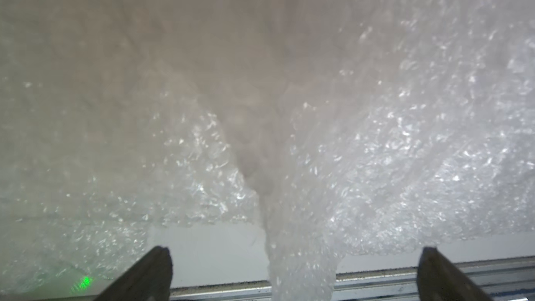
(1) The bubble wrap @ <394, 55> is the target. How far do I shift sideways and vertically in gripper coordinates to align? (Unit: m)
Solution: right 0.043m / up 0.059m
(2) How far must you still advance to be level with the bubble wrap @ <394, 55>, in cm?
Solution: approximately 4.7cm
